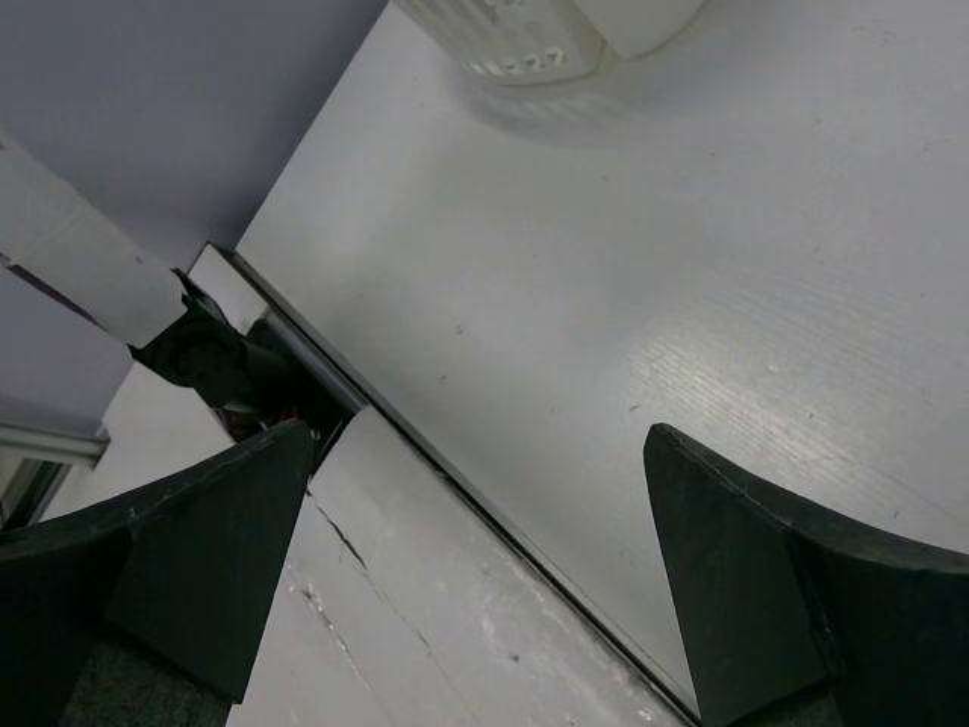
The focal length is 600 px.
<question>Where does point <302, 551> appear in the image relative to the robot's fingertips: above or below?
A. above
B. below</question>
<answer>B</answer>
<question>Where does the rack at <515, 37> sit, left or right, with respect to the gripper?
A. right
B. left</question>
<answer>A</answer>
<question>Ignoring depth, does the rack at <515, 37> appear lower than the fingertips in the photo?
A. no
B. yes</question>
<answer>A</answer>
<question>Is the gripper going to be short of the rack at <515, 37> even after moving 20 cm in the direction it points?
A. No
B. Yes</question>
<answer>B</answer>
